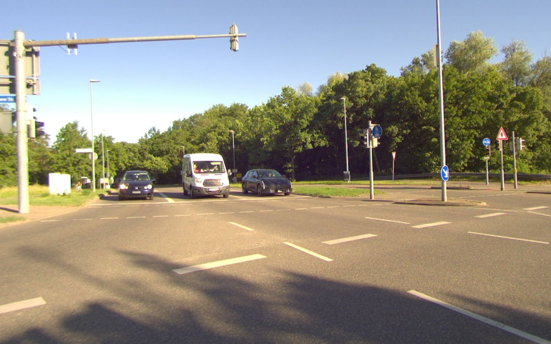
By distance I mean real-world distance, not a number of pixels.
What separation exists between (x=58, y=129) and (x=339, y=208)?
70.0m

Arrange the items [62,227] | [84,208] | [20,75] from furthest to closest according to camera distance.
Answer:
[84,208] > [20,75] > [62,227]

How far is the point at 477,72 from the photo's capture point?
137ft

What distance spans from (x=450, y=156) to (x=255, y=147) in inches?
1032

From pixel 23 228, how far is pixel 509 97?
46092mm

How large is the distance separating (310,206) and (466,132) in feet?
94.1

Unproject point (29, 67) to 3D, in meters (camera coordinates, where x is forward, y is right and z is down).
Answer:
(11.65, -7.99, -3.29)

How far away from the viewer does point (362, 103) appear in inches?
1780

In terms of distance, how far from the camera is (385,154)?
42.0m

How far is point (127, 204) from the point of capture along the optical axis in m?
14.7

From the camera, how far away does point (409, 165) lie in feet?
128

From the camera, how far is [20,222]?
9119 mm

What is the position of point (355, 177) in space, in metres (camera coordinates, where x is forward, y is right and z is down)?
(43.09, 9.66, 0.63)

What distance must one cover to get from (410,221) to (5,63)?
1321 centimetres

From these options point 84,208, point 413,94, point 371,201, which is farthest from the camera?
point 413,94

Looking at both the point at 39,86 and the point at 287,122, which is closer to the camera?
the point at 39,86

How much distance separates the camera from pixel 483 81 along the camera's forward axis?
4118cm

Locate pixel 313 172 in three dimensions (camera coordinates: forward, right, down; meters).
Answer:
(58.29, 6.31, 0.11)

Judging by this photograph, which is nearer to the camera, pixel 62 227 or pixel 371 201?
pixel 62 227

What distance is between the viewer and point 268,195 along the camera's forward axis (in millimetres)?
19700

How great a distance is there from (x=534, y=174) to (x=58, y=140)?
2896 inches

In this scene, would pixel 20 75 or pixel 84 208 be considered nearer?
pixel 20 75

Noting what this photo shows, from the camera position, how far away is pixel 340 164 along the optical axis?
51404 mm
